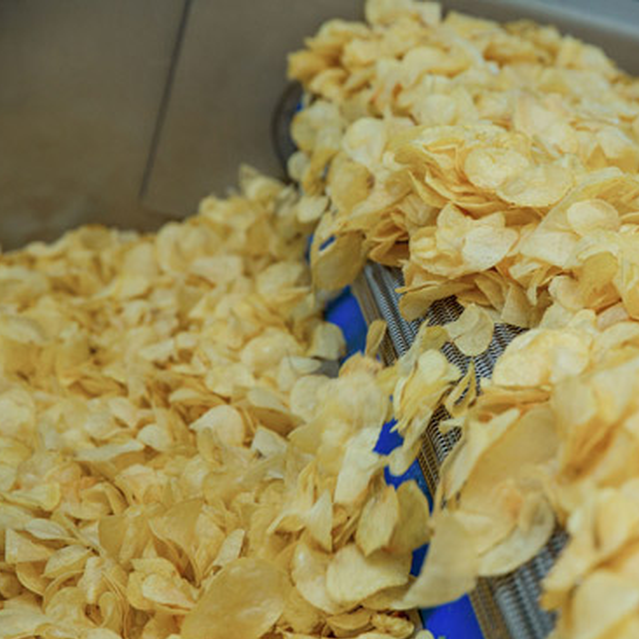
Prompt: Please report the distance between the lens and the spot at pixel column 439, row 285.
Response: 77.0cm

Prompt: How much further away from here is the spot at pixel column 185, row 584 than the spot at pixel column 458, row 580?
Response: 11.4cm

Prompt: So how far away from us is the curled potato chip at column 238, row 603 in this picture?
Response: 69.9cm

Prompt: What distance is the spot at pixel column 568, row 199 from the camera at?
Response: 74.5cm

